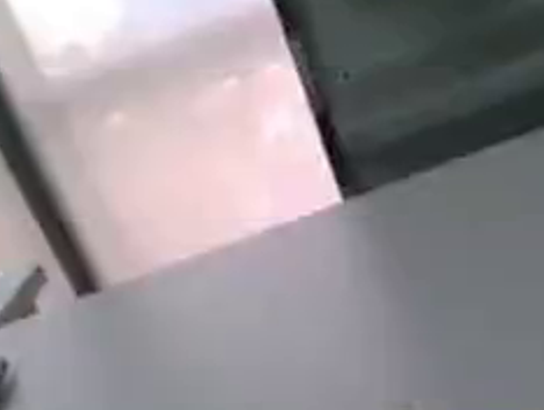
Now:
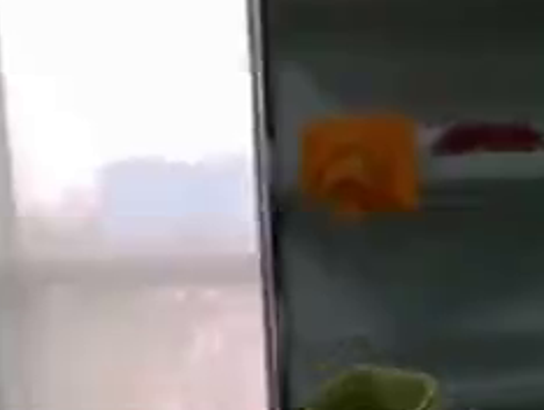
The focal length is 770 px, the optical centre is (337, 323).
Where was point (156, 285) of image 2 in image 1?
[185, 68]
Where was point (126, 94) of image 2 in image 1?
out of view
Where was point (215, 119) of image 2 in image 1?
out of view
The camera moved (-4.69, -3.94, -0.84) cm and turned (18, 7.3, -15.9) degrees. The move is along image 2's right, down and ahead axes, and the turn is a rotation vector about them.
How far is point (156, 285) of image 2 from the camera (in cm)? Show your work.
Same point in image 1: (185, 68)
Lens distortion: small
Corrected for the turn = (185, 68) rotated by (-18, -7.3, 15.9) degrees = (134, 269)
Shift in x = 134 - 156 = -22 px
Pixels from centre = 134 - 337 = -203 px
Depth = (focal length * move right - pixels from centre * move ahead) / shift = (770 * (-4.69) - (-203) * (-0.84)) / (-22) = (-3611.3 - 170.52) / (-22) = -3781.82 / (-22) = 171.9 cm
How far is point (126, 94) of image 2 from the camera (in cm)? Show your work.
Same point in image 1: out of view, so can't triangulate
Depth by eye ≈ 168.5 cm
